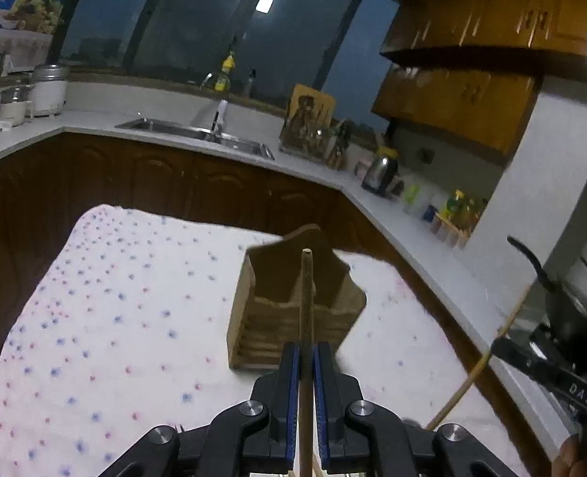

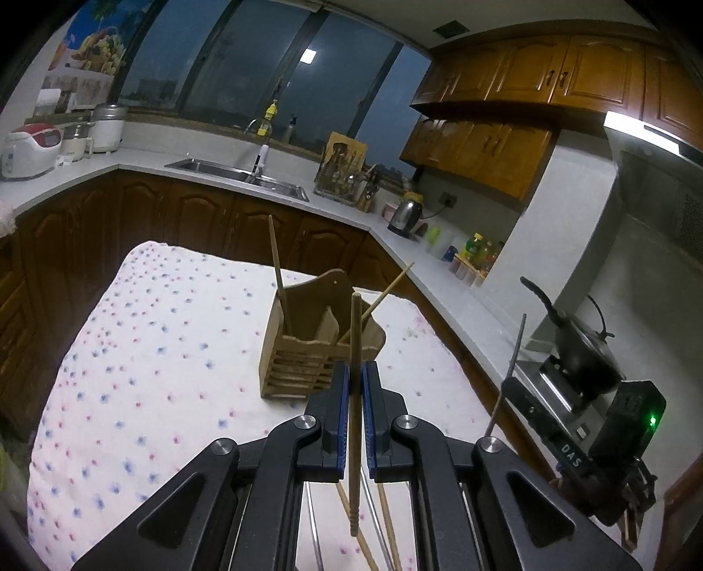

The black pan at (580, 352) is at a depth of 52.6 cm.
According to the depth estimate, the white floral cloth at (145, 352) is 30.8 cm from the camera.
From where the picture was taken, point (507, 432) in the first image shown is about 35.6 cm away.
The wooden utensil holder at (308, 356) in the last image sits 33.5 cm from the camera.
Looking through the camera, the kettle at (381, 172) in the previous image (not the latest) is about 150.0 cm away.
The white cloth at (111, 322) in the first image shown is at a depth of 33.5 cm.
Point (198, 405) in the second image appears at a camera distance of 29.2 cm.
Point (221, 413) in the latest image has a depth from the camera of 30.1 cm.
